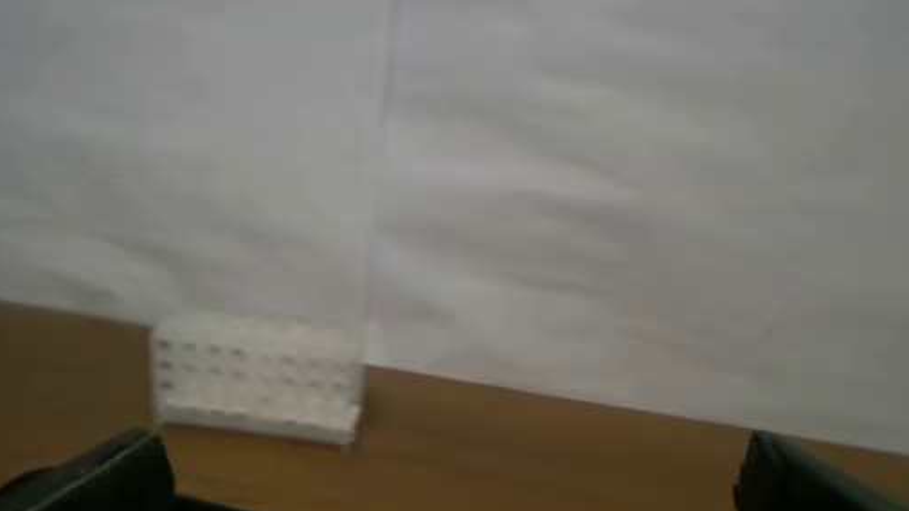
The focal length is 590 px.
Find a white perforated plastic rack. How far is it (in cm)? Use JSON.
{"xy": [252, 376], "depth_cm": 51.5}
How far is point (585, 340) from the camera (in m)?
0.64
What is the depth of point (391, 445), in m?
0.54
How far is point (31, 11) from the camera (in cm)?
63.7
